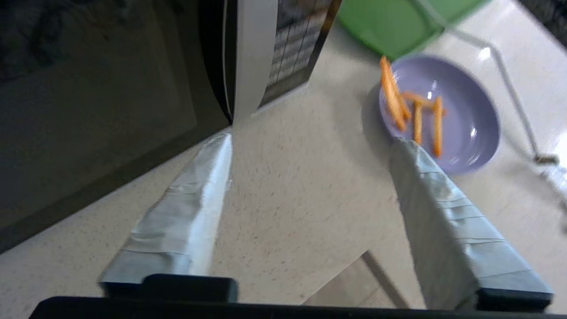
Is the microwave at column 111, row 110 nearer to the camera than the green tray at column 398, row 22, or the other way round?
Answer:
The microwave is nearer the lens.
What depth does the camera see the spot at pixel column 264, row 244 at? Roughly is fine.
Answer:
About 0.32 meters from the camera.
Estimate the camera's range to the spot at pixel column 118, row 272. Roughly is fine.
Answer:
Around 0.07 meters.
